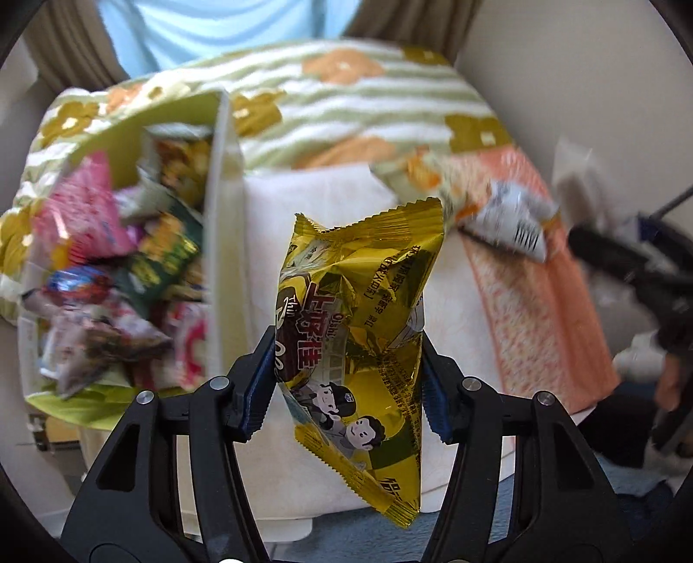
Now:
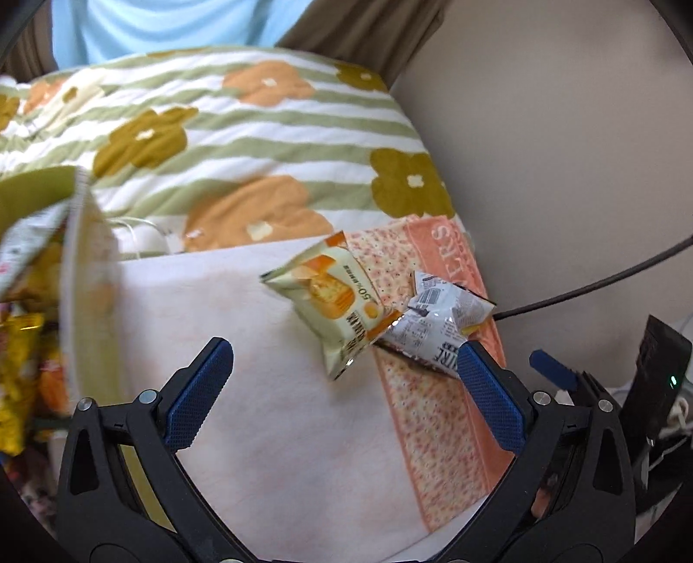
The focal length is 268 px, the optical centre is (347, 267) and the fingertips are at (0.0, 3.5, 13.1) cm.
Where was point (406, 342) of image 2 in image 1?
[487, 228]
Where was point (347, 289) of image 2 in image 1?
[436, 174]
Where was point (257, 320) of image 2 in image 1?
[366, 207]
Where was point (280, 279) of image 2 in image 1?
[384, 170]
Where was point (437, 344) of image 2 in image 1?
[513, 224]
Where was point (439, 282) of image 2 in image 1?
[509, 182]
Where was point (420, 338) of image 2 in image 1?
[498, 221]
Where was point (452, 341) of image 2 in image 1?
[525, 218]
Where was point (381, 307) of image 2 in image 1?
[464, 190]
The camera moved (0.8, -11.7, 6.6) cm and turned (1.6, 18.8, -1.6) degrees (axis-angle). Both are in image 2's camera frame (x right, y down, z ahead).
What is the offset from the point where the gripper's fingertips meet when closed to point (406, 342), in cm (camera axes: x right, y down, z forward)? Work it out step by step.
Match in image 1: (487, 228)
Lens distortion: too large to triangulate
Depth by eye ~ 27.4 cm
Right of the camera ~ 6.2 cm
Down from the camera ~ 8.1 cm
From the fingertips = (right, down, depth) - fingertips = (6.2, 8.1, 27.4) - (0.0, 3.5, 13.1) = (6.2, 4.6, 14.3) cm
Would the fingertips close on that exact spot? no
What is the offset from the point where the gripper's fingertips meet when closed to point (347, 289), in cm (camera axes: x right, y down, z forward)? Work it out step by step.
Match in image 1: (436, 174)
Lens distortion: too large to triangulate
Depth by eye ~ 24.1 cm
Right of the camera = (x - centre x) * depth / focal length = (347 - 347) * 24.1 / 268 = 0.0 cm
Down from the camera = (y - centre y) * depth / focal length = (289 - 267) * 24.1 / 268 = 2.0 cm
From the fingertips = (right, down, depth) - fingertips = (0.0, 2.0, 24.1) - (0.0, 3.5, 13.1) = (0.0, -1.5, 11.0) cm
Would the fingertips close on that exact spot? no
